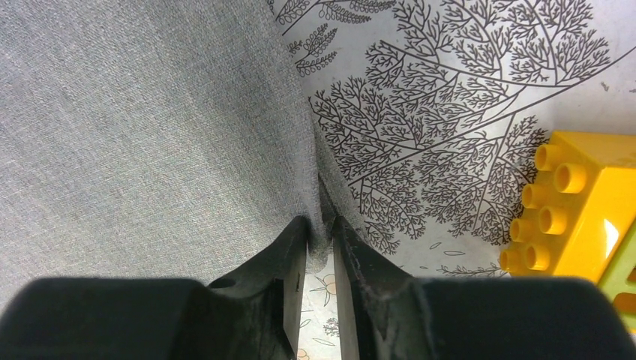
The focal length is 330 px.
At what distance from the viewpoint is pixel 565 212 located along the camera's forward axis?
4.11 inches

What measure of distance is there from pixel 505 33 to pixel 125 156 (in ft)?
0.54

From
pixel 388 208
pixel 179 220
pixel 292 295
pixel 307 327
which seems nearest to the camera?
pixel 292 295

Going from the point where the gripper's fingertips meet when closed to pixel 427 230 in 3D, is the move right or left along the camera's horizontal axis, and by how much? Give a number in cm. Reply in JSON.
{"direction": "right", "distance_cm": 4.9}

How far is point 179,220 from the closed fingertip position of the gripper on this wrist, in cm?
7.3

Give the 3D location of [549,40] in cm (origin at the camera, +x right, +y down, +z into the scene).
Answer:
(7.4, -4.7, 10.5)

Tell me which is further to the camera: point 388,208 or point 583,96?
point 388,208

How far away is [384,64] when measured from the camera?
11.6 centimetres

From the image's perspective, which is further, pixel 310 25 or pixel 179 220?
pixel 179 220

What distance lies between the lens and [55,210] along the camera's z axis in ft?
0.58

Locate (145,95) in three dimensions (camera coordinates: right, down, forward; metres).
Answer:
(-0.074, -0.037, 0.135)

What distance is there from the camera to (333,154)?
13.7 cm

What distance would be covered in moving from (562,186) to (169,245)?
0.582 feet

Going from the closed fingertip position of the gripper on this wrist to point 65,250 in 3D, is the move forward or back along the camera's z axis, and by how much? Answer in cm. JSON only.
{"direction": "forward", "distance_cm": 4.2}

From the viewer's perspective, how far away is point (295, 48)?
0.12 m

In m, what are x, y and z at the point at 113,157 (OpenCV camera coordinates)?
(-0.098, -0.013, 0.152)

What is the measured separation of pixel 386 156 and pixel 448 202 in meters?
0.03

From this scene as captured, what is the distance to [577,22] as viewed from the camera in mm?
101

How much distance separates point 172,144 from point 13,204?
0.12 metres

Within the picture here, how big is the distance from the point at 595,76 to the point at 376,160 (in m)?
0.08

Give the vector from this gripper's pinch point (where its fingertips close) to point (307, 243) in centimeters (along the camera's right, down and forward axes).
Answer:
(-0.5, 1.0, 0.4)

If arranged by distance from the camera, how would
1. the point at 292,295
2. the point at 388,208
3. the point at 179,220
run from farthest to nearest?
the point at 179,220 → the point at 388,208 → the point at 292,295

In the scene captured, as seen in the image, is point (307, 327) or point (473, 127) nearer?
point (473, 127)

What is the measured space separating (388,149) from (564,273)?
0.243ft

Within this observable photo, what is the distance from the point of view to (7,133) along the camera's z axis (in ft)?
0.51

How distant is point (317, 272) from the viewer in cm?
16.9

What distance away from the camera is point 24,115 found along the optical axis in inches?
5.88
